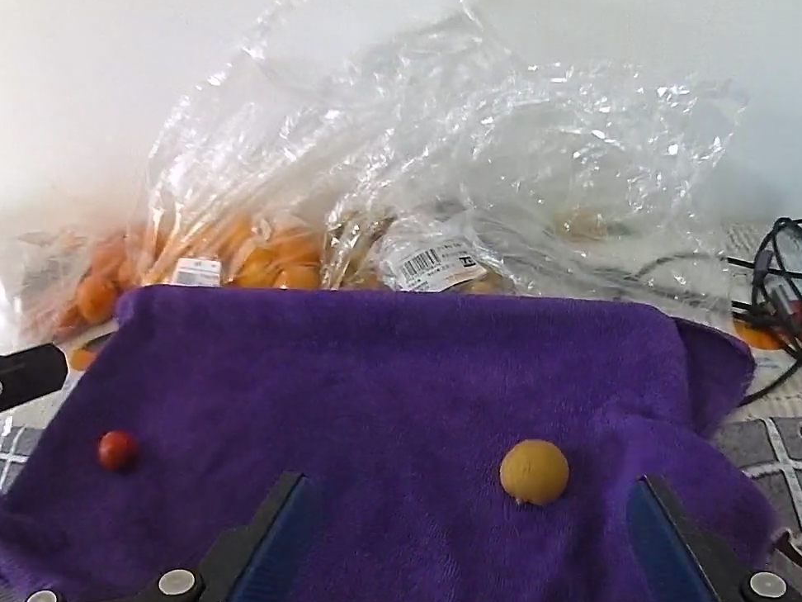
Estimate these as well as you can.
> Sliding the small yellow fruit at column 535, row 471 toward the small red fruit at column 118, row 448? Push it left or right, as the camera sees it?
[1] left
[2] right
1
> Numbering the items starting from the image's right edge, which gets number 1, the small red fruit at column 118, row 448 or the small yellow fruit at column 535, row 471?
[1] the small red fruit
[2] the small yellow fruit
2
